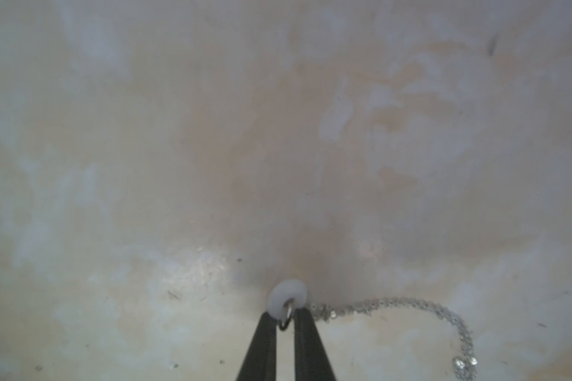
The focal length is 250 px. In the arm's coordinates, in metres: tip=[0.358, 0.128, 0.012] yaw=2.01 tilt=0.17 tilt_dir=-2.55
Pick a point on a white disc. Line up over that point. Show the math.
White disc: at (287, 293)
Where the gripper would land: (284, 310)
Offset right in the picture ≈ 0.001 m
Offset up in the picture ≈ 0.007 m
Picture right, in the arm's axes = (cos(yaw), sin(yaw)) = (cos(2.01), sin(2.01)) = (-0.425, 0.905)
Picture up, in the arm's axes = (-sin(yaw), cos(yaw)) = (-0.905, -0.425)
Move = offset right × picture right + offset up × picture up = 0.001 × (-0.425, 0.905) + 0.007 × (-0.905, -0.425) = (-0.007, -0.002) m
Goal = tip + move = (0.358, 0.128) + (-0.007, -0.002) = (0.351, 0.126) m
Distance to move = √((-0.007)² + (-0.002)²) = 0.007 m
Lined up before the move (within 0.02 m)? 0.007 < 0.02, so yes
